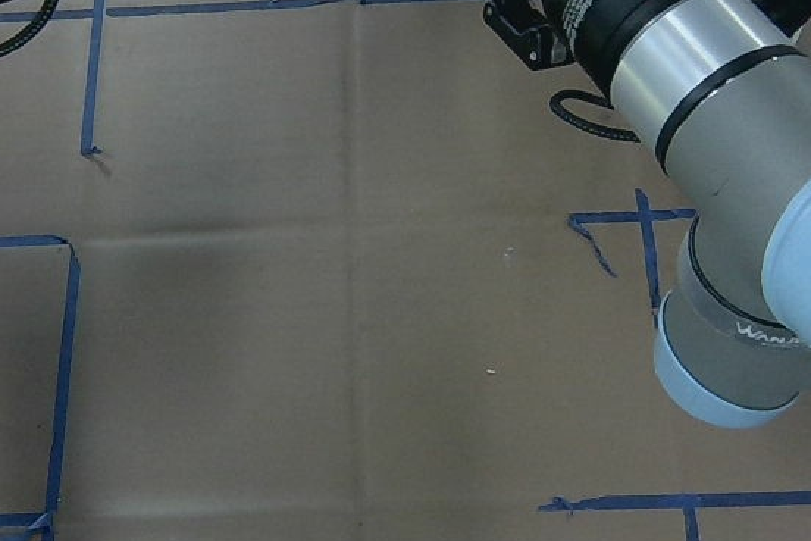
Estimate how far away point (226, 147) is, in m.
0.929
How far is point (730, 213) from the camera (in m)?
0.417
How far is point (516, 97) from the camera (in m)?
0.932
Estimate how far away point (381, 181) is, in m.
0.901
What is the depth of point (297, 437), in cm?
80.8
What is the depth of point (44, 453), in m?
0.819
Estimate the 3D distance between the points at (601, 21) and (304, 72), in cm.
50.6
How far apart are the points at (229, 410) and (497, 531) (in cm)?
22.9
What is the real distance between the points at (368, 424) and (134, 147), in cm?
33.3
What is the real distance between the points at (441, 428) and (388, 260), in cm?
15.0
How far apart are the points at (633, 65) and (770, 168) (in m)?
0.082
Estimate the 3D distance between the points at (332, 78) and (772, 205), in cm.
59.0
